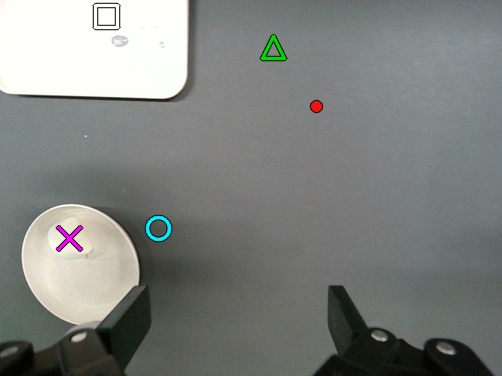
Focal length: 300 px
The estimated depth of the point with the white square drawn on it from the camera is 42.8 cm.
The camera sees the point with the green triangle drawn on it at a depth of 40.6 cm.
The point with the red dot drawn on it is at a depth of 41.1 cm.
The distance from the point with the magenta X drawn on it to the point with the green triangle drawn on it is 42.8 cm.
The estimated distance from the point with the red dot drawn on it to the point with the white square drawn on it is 32.4 cm.
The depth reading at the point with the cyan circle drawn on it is 47.0 cm.
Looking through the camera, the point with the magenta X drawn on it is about 48.4 cm away.
